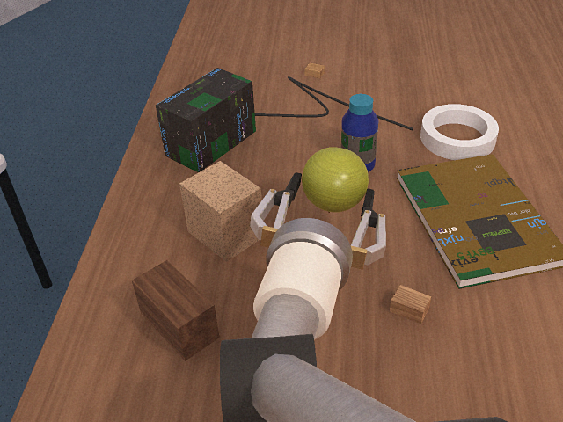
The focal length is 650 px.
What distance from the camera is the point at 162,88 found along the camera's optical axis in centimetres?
104.3

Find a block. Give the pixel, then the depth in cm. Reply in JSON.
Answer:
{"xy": [176, 309], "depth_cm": 63.4}

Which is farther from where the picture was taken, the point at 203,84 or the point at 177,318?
the point at 203,84

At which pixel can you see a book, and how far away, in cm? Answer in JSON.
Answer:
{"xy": [481, 221], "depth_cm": 76.6}

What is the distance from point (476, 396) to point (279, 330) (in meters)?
0.236

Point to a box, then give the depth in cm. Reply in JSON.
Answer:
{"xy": [221, 209], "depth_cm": 70.3}

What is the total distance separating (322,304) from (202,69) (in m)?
0.662

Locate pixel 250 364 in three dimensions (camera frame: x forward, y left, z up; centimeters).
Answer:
(45.7, 2.2, -10.8)

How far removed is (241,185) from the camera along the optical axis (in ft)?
2.403

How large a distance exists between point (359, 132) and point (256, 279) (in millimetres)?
236

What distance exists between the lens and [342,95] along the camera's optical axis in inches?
39.86

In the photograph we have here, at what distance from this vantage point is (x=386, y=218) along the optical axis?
31.41 inches

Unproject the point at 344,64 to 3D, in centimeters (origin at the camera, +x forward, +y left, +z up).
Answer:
(108.4, -10.6, 24.6)

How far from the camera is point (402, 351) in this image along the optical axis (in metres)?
0.650

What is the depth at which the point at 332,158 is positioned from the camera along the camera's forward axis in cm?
68.4

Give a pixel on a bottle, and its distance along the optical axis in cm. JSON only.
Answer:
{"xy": [361, 129], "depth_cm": 81.8}

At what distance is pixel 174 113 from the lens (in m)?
0.835

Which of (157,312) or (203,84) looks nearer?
(157,312)

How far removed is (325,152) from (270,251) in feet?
0.509

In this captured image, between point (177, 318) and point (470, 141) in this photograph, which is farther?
point (470, 141)

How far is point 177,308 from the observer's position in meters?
0.636
